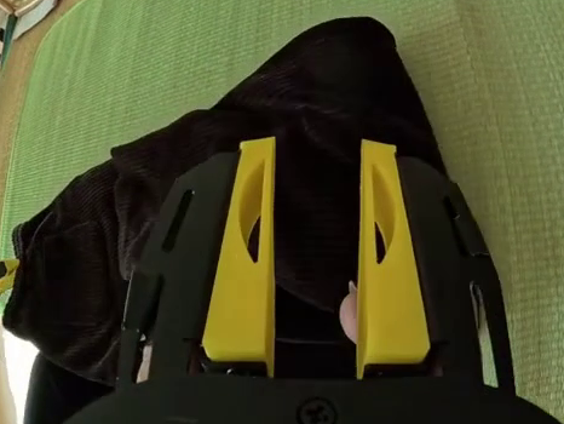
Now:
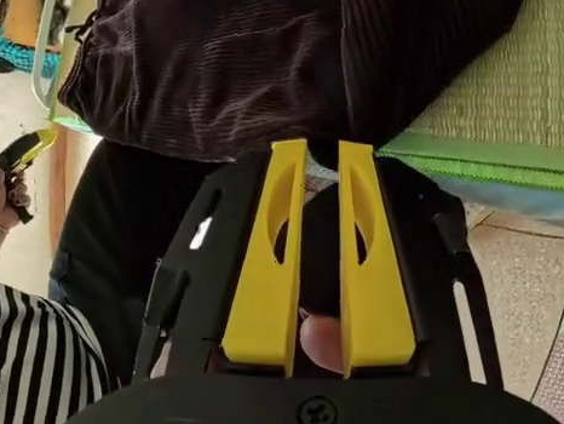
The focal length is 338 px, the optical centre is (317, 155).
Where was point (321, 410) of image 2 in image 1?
on the gripper
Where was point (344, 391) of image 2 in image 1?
on the gripper
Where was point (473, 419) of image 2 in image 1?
on the gripper
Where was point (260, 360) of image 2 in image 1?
on the gripper
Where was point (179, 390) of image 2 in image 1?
on the gripper
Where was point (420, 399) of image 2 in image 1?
on the gripper
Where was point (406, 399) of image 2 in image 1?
on the gripper
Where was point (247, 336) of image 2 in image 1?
on the gripper
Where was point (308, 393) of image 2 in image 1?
on the gripper
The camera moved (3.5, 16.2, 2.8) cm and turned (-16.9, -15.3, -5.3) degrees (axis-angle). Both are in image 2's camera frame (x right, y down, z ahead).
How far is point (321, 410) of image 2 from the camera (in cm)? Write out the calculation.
Same point in image 1: it moves with the camera, so can't triangulate
Depth ≈ 4.7 cm
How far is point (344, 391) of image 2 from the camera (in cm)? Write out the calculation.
Same point in image 1: it moves with the camera, so can't triangulate
Depth ≈ 4.8 cm
